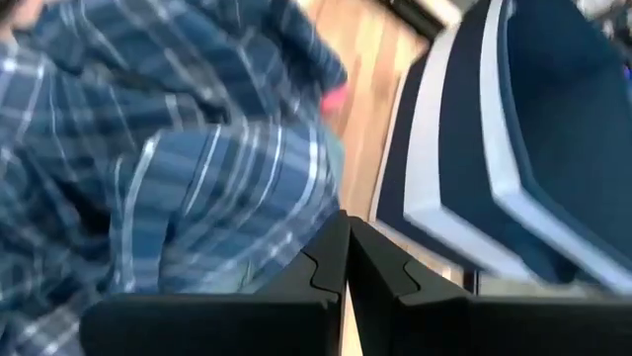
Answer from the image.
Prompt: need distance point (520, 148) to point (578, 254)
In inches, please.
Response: 5.6 inches.

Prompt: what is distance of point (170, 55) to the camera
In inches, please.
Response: 7.6 inches.

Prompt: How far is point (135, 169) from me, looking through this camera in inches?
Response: 5.9 inches.

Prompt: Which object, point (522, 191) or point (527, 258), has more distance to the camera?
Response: Point (527, 258).

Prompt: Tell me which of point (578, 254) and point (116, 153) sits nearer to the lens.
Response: Point (116, 153).

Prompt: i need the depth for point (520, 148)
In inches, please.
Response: 11.2 inches.

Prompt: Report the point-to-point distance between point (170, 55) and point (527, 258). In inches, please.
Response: 16.4 inches.

